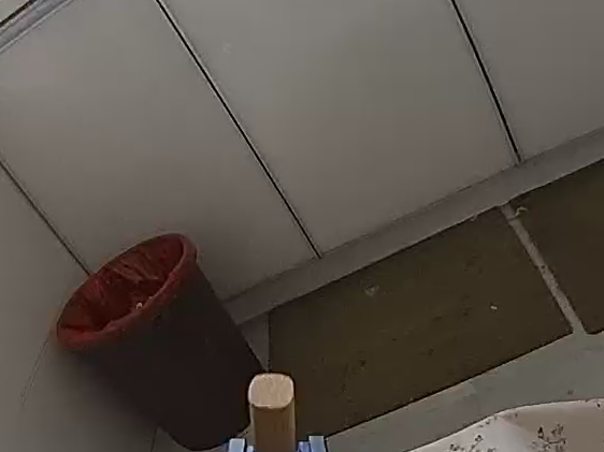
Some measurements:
The longest visible dimension of the bin at (155, 329) is 36.7 cm.
Edge to edge, the bin at (155, 329) spans 21.5 cm.
Along the camera's viewing axis, the bin at (155, 329) is 94.8 cm out.
